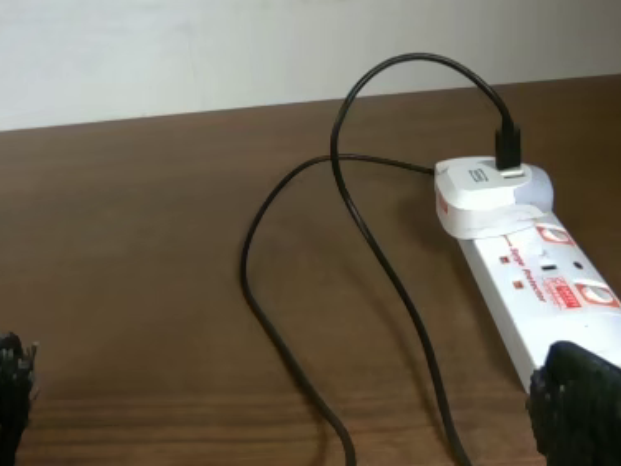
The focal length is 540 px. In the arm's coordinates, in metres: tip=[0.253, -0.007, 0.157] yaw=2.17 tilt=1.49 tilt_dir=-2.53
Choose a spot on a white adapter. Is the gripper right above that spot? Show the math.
White adapter: at (554, 303)
Going straight down, the gripper lands: below the picture
Offset right in the picture: about 0.130 m
Offset up in the picture: about 0.155 m
Picture right, in the arm's axes = (cos(yaw), sin(yaw)) = (cos(2.17), sin(2.17)) = (-0.564, 0.826)
Picture up, in the arm's axes = (-sin(yaw), cos(yaw)) = (-0.826, -0.564)
Move = offset right * picture right + offset up * picture up = 0.130 * (-0.564, 0.826) + 0.155 * (-0.826, -0.564) = (-0.201, 0.020) m
Target = tip + move = (0.253, -0.007) + (-0.201, 0.020) = (0.052, 0.013) m
Distance to move = sqrt((-0.201)^2 + 0.020^2) = 0.202 m
Lined up (within 0.02 m)? 0.202 >= 0.02, so no
